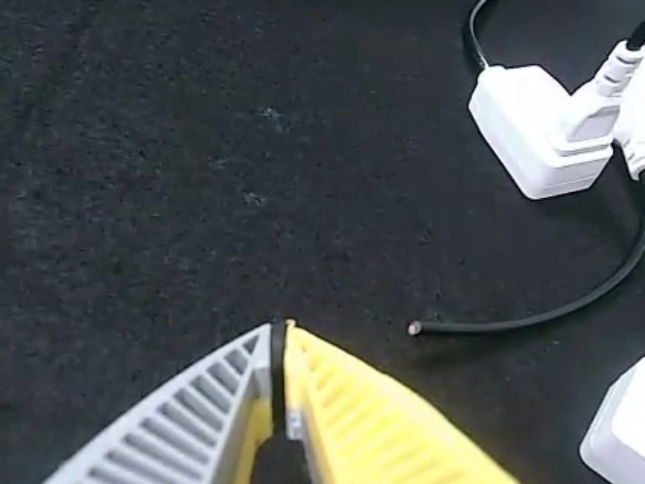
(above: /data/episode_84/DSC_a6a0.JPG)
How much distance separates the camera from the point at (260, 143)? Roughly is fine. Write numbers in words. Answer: Two hundred twenty-one millimetres.
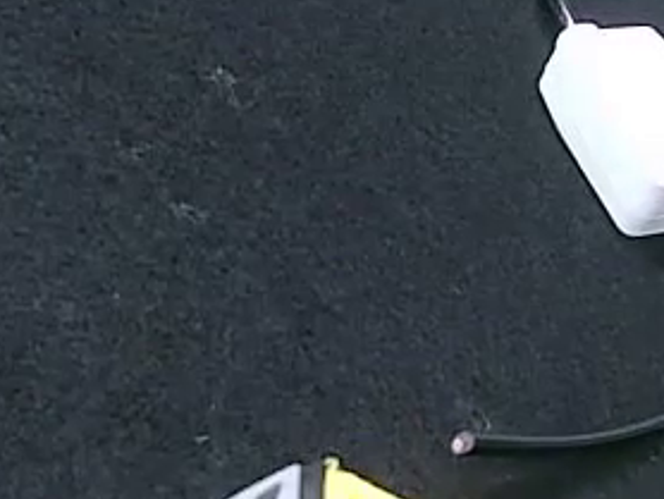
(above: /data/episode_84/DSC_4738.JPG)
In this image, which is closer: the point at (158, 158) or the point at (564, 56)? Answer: The point at (158, 158).
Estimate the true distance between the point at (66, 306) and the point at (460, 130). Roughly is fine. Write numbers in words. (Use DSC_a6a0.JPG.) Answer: One hundred fifty millimetres.
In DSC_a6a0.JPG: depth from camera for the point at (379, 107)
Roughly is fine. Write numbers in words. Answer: Two hundred forty-eight millimetres.
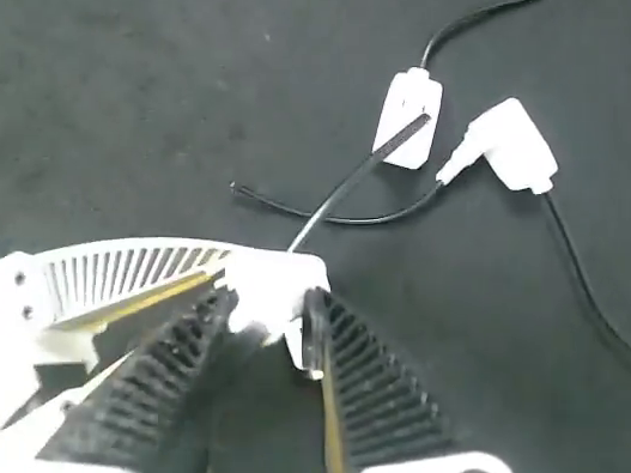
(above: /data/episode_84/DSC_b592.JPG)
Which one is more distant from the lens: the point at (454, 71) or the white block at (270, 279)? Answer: The point at (454, 71).
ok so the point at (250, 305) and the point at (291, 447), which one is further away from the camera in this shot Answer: The point at (291, 447).
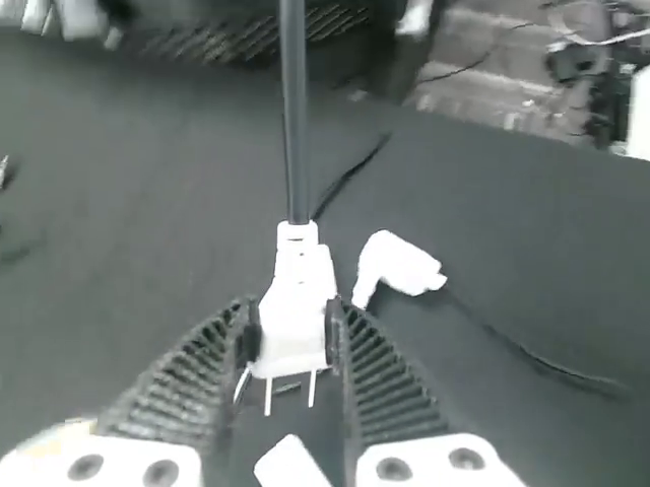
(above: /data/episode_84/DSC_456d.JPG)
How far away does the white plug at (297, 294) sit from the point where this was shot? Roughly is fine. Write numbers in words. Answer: One hundred twenty-seven millimetres.
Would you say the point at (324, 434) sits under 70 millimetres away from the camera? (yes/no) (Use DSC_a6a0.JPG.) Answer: No.
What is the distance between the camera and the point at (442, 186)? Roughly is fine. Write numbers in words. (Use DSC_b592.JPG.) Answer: Three hundred seventeen millimetres.
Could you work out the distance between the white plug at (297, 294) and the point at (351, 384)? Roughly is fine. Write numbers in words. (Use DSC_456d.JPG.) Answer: Thirty-six millimetres.
